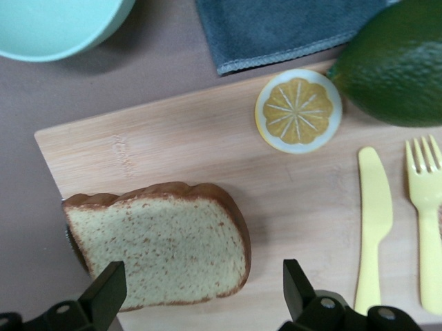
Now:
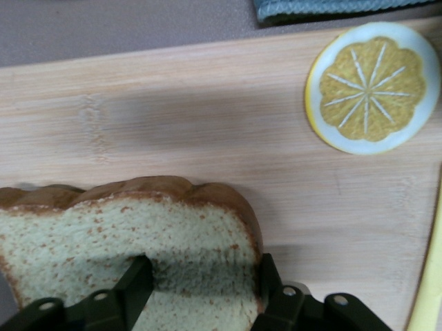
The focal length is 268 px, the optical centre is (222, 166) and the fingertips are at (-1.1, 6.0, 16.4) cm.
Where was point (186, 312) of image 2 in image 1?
[196, 272]
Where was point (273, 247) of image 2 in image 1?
[253, 223]
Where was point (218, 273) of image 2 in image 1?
[214, 243]
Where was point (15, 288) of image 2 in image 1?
[86, 256]
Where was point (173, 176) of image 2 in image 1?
[176, 181]
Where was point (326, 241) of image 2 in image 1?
[290, 215]
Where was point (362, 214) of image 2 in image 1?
[310, 193]
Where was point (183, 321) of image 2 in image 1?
[194, 278]
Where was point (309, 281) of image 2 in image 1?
[283, 245]
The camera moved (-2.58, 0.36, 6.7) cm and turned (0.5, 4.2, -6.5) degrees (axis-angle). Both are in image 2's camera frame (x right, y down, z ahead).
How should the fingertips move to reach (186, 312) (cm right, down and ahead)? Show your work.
In image 1: (196, 272)
Lens distortion: small
Without the rotation = (196, 272) rotated by (-0.5, -4.2, 6.5) degrees = (164, 271)
Parallax in y = 271 - 312 = -41 px
Pixels from centre = 271 - 166 = 105 px
Depth = (focal length * move down - pixels from centre * move ahead) / parallax = (268 * 0.36 - 105 * 6.7) / (-41) = (96.48 - 703.5) / (-41) = -607.02 / (-41) = 14.8 cm
Right of the camera = (x - centre x) * depth / focal length = (186 - 222) * 14.8 / 268 = -2.0 cm
Down from the camera = (y - centre y) * depth / focal length = (312 - 166) * 14.8 / 268 = 8.1 cm
Offset = (right, down, depth) - fingertips = (-2.0, 8.1, 14.8) - (-1.1, 6.0, 16.4) = (-0.9, 2.1, -1.6) cm
Between the fingers? no
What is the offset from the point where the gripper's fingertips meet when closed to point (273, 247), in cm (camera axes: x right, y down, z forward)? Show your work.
In image 1: (253, 223)
Lens distortion: small
Without the rotation = (253, 223) rotated by (-0.5, -4.2, 6.5) degrees = (227, 227)
Parallax in x = 227 - 273 = -46 px
Pixels from centre = 227 - 222 = 5 px
Depth = (focal length * move right - pixels from centre * move ahead) / parallax = (268 * (-2.58) - 5 * 6.7) / (-46) = (-691.44 - 33.5) / (-46) = -724.94 / (-46) = 15.8 cm
Right of the camera = (x - centre x) * depth / focal length = (273 - 222) * 15.8 / 268 = 3.0 cm
Down from the camera = (y - centre y) * depth / focal length = (247 - 166) * 15.8 / 268 = 4.8 cm
Offset = (right, down, depth) - fingertips = (3.0, 4.8, 15.8) - (-1.1, 6.0, 16.4) = (4.1, -1.2, -0.6) cm
Between the fingers? maybe
